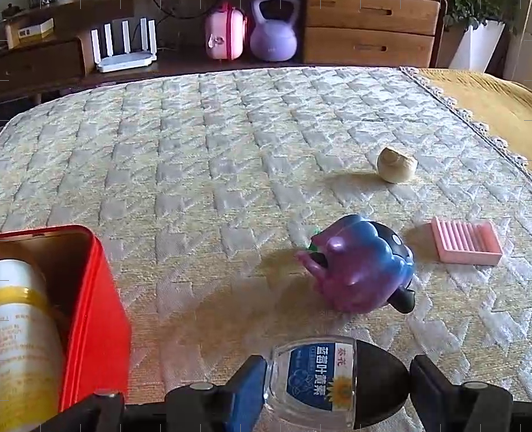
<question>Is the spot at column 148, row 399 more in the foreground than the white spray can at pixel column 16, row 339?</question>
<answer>no</answer>
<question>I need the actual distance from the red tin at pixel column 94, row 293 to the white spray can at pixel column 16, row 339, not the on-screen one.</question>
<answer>about 0.041 meters</answer>
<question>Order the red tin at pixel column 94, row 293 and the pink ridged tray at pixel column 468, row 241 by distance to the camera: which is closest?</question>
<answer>the red tin</answer>
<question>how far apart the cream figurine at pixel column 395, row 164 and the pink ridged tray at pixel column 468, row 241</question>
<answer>about 0.083 meters</answer>
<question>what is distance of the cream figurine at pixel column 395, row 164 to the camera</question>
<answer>about 0.315 meters</answer>
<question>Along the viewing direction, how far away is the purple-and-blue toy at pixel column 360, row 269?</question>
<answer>about 0.199 meters</answer>
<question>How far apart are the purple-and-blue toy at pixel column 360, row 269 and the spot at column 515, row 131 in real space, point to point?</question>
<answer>about 0.347 meters</answer>
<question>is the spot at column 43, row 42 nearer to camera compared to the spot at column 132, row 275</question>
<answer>no</answer>
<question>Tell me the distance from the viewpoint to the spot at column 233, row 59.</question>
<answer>about 1.584 meters</answer>
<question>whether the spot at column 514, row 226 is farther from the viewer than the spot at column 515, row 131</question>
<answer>no</answer>
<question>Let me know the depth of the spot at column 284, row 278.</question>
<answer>about 0.251 meters</answer>
